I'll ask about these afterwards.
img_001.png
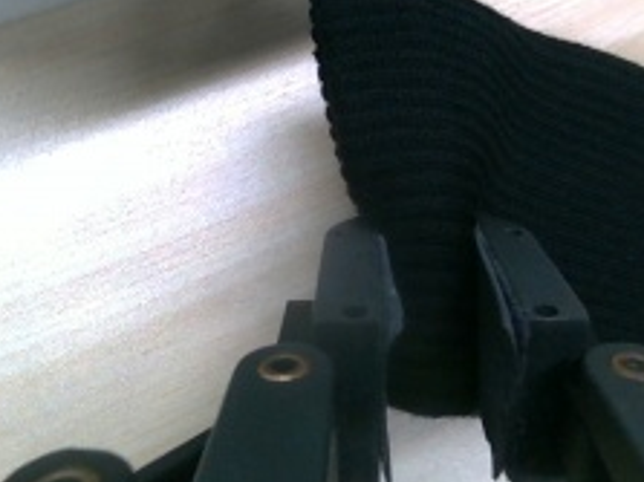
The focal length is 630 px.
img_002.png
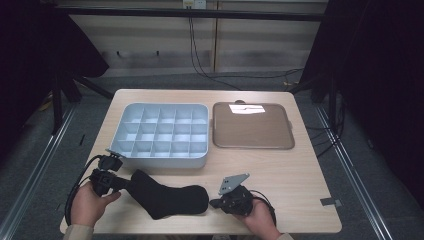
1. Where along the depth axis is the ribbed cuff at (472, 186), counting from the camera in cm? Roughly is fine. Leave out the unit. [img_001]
11
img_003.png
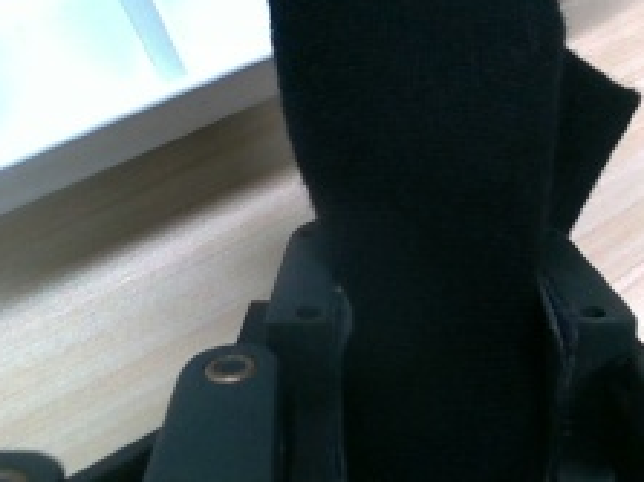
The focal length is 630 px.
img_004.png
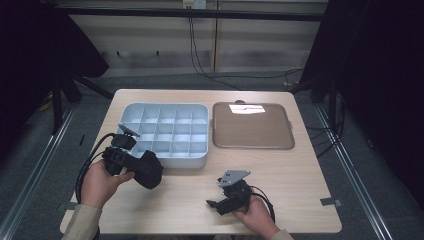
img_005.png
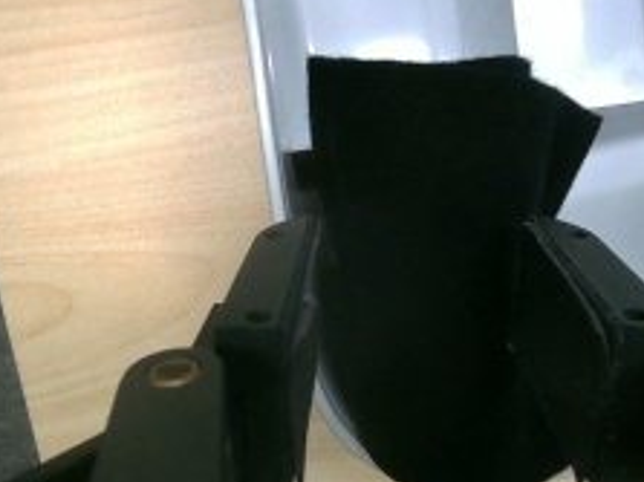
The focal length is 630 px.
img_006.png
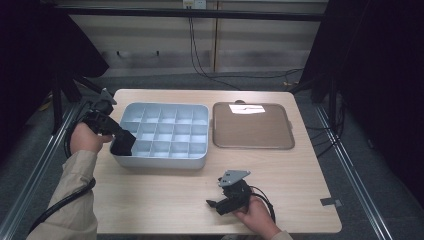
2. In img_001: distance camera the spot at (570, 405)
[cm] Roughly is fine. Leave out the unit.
8
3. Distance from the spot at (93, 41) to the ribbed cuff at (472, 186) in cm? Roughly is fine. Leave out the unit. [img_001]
9
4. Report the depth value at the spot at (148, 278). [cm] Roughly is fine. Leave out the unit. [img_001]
14
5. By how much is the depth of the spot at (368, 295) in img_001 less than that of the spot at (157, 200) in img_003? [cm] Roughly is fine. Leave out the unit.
11
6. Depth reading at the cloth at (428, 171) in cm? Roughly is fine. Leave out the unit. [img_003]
8
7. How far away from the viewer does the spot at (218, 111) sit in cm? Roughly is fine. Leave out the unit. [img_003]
17
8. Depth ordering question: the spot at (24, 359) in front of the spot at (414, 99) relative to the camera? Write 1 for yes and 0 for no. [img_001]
0
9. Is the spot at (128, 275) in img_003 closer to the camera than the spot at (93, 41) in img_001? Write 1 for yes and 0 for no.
0
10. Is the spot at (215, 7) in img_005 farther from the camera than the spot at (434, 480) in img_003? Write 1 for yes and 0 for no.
1
